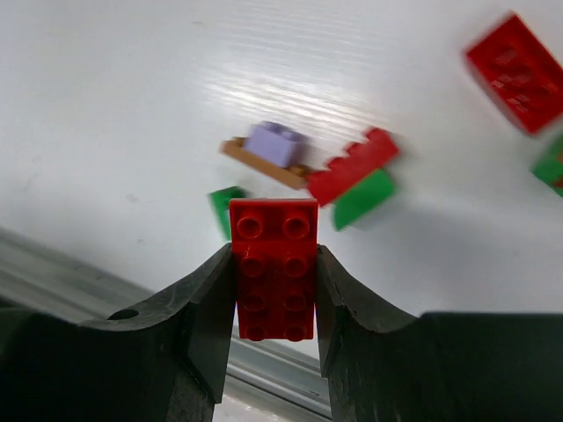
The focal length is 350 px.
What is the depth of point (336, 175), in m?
0.23
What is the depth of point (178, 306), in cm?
8.0
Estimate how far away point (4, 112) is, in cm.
34.0
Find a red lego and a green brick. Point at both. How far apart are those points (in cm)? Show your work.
Red lego: at (274, 230), depth ≈ 13.3 cm
Green brick: at (376, 188), depth ≈ 22.0 cm
Difference across the image ≈ 6.4 cm
Depth difference = 22.0 − 13.3 = 8.7 cm
Straight-line distance = √(difference across the image² + depth difference²) = √(6.4² + 8.7²) = 10.8 cm
